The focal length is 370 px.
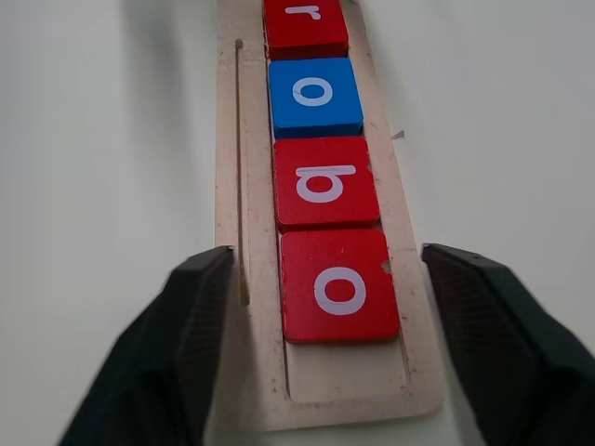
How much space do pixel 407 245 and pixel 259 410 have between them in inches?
2.42

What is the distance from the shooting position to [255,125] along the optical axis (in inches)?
5.10

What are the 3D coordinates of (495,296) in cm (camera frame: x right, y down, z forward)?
(3.9, 1.4, 7.0)

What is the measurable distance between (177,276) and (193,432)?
0.102 feet

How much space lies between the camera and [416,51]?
0.526 ft

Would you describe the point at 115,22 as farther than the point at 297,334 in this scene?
Yes

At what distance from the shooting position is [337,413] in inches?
3.55

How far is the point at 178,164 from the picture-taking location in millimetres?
134

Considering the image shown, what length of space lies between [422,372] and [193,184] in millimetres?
93

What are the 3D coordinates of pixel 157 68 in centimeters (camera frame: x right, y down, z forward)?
(-5.7, -6.6, 15.4)

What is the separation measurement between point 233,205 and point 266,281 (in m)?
0.028

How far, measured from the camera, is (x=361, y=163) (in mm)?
116

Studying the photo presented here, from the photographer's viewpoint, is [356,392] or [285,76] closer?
[356,392]

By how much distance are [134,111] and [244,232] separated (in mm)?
75

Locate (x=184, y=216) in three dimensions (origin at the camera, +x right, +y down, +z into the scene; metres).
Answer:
(-0.037, -0.002, 0.125)

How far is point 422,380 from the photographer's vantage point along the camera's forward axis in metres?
0.093

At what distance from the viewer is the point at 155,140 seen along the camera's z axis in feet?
0.456

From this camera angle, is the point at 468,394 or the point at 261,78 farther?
the point at 261,78

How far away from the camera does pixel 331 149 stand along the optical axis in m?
0.119

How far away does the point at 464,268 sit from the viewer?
8.1cm

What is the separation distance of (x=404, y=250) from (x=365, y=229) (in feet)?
0.044
